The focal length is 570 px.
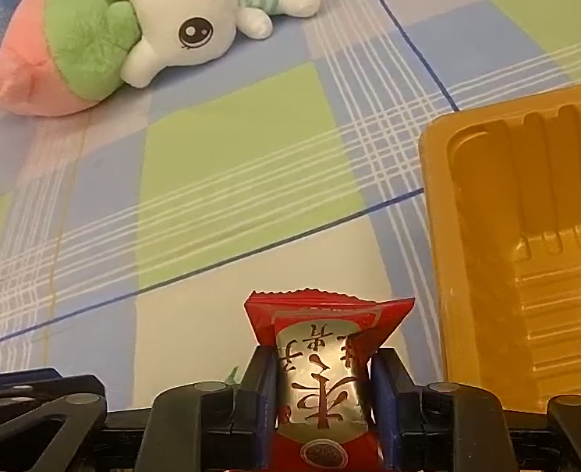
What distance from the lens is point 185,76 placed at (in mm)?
509

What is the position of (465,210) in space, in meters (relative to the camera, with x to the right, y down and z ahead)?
(0.071, -0.010, 0.230)

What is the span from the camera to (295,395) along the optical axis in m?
0.127

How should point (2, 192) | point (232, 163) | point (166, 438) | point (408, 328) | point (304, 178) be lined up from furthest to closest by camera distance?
point (2, 192) > point (232, 163) > point (304, 178) > point (408, 328) > point (166, 438)

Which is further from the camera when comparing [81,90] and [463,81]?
[81,90]

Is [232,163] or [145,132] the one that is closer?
[232,163]

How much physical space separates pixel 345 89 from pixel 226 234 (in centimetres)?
13.7

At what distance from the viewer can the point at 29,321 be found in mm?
372

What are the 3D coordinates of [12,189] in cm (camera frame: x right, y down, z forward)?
(-26.0, -4.2, 50.3)

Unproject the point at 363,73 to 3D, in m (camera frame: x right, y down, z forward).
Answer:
(0.052, -0.116, 0.407)

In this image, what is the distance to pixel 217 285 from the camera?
32.9 centimetres

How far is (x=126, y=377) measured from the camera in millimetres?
310

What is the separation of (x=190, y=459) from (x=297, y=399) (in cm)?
5.6

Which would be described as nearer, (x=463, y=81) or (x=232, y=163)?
(x=463, y=81)

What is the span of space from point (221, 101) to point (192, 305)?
19.4cm

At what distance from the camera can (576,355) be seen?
8.69 inches

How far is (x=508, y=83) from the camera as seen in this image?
344 millimetres

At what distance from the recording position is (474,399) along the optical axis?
0.294 ft

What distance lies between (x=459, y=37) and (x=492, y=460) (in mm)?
380

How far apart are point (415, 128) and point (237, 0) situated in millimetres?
227

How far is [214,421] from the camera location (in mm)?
94

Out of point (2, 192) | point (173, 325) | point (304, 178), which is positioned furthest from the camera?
point (2, 192)

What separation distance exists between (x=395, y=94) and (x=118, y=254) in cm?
21.3
